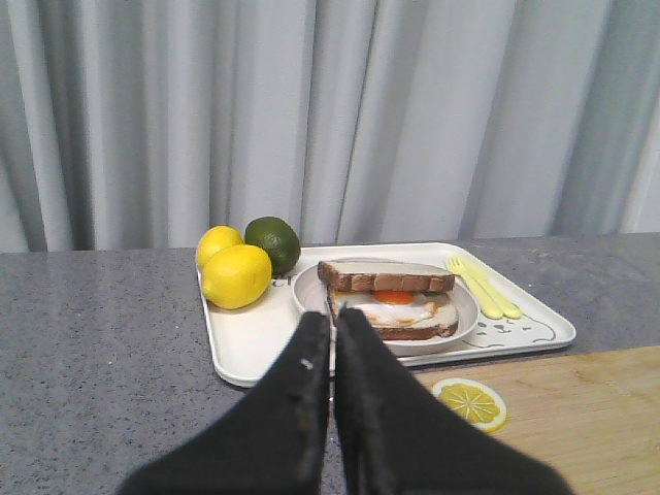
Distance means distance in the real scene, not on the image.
Measured point to point, the point at column 594, row 473 and the point at column 166, row 185 are 564 millimetres apart.
The point at column 389, row 145 lies at roughly 765 millimetres from the camera.
The depth of the point at column 166, row 185 is 678 millimetres.
The point at column 285, row 432 sits 70 millimetres from the camera.
The point at column 574, row 393 has a depth from the camera of 428 millimetres.
The distance from the camera to the point at column 594, row 473 is 346 millimetres.
